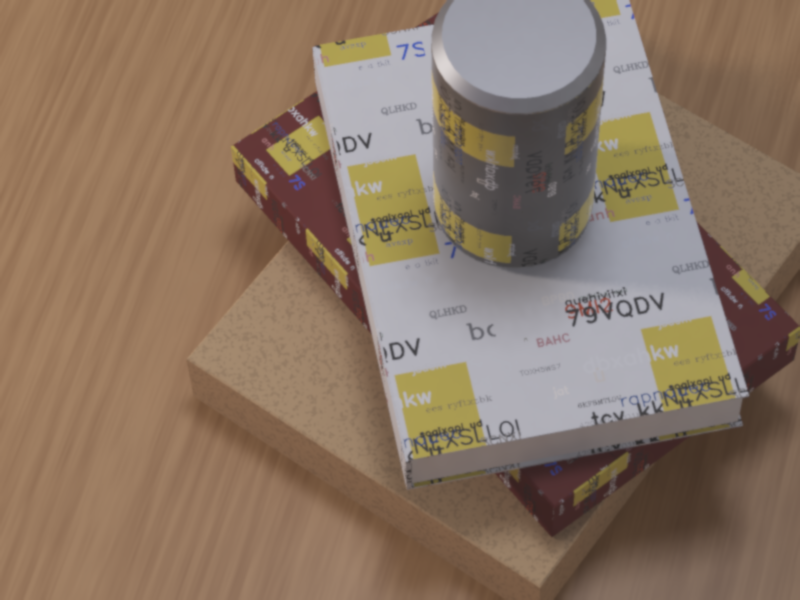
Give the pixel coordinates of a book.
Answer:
[539,330]

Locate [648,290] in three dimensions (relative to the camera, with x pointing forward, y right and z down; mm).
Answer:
(1058, 101, -4)

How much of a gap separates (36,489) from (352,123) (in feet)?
0.69

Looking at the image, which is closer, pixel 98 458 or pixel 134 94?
pixel 98 458

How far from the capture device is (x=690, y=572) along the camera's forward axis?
43.18 inches

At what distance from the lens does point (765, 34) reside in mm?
1233

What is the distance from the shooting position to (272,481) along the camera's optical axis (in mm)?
1122

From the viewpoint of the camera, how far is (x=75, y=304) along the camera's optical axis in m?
1.17

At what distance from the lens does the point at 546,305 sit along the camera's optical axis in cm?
105.6

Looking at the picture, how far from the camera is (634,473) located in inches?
42.33

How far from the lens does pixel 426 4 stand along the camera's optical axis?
4.087 ft

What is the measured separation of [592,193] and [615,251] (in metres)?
0.03

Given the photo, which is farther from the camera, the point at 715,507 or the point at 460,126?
the point at 715,507

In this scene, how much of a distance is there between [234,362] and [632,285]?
177 mm

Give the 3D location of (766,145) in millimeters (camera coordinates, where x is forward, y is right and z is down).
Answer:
(1202, 170, -72)

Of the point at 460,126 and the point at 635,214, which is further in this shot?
the point at 635,214

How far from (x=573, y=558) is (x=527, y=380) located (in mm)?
90

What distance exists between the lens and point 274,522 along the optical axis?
1112mm
